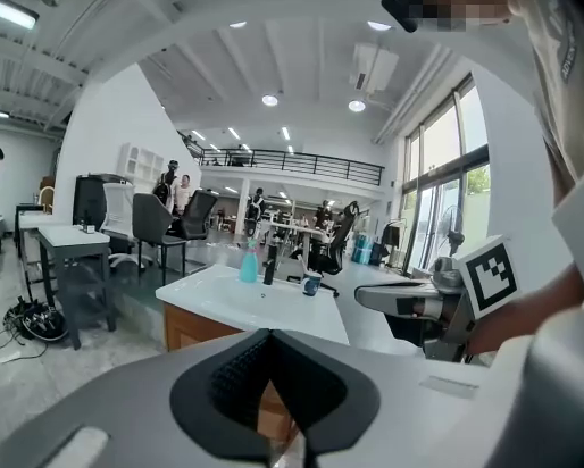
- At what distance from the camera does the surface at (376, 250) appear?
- 523.9cm
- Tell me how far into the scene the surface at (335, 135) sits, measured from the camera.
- 603.1cm
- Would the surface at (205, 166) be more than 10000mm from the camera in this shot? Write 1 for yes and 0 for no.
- 0
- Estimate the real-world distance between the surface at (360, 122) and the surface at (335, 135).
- 108.1cm
